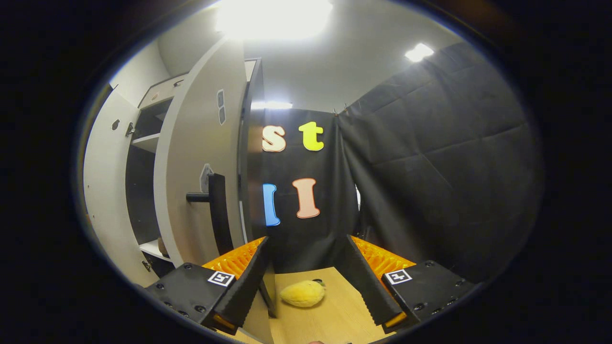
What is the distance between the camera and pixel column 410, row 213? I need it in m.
0.613m.
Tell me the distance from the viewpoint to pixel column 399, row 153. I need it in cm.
66.6cm.
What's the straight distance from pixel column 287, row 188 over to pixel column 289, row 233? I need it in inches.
14.3in.
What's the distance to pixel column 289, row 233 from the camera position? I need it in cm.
98.8cm.
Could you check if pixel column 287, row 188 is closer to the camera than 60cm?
Nope.
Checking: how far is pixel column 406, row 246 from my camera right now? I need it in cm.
60.6cm.
